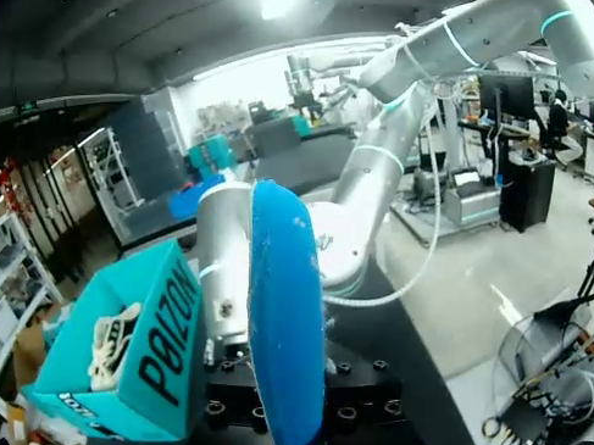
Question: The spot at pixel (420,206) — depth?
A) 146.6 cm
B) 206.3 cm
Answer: B) 206.3 cm

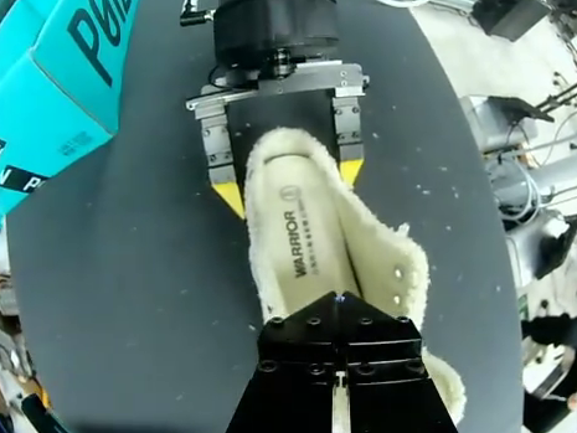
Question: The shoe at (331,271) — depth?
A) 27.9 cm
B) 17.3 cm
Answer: B) 17.3 cm

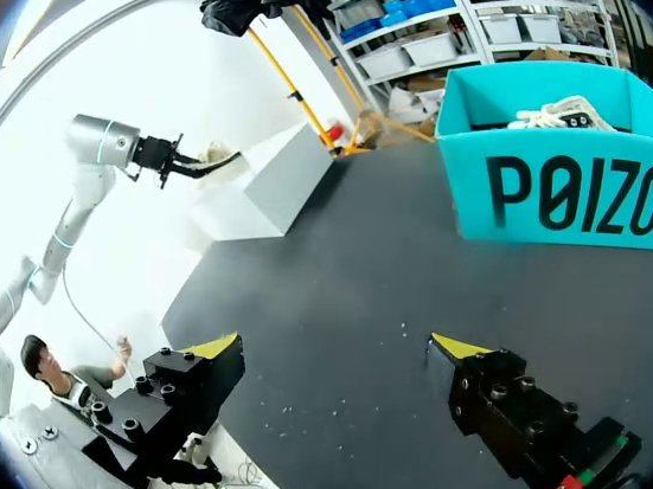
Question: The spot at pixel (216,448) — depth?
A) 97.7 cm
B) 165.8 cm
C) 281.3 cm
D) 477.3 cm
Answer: A) 97.7 cm

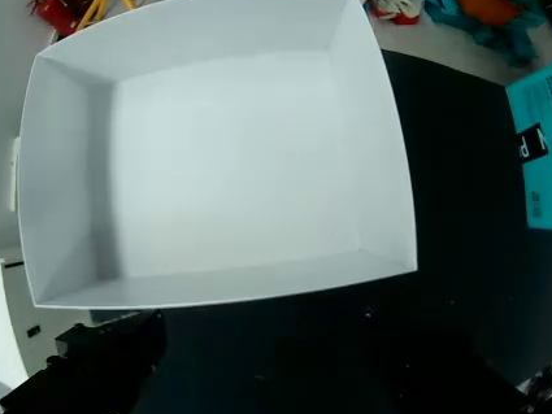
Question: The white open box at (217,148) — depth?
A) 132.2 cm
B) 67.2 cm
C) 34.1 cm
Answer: C) 34.1 cm

